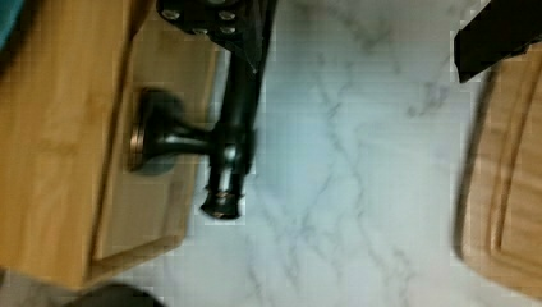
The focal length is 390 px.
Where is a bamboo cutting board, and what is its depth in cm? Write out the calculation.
Pixel: (499, 237)
Edge pixels: (499, 68), (499, 282)
Span in the image = 282 - 68 = 214 px
Actual span ≈ 14.3 cm
Depth = focal length · actual span / span in the image = 390 · 14.3 / 214 = 26.1 cm
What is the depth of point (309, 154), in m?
0.306
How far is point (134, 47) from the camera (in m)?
0.204
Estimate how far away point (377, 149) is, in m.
0.297
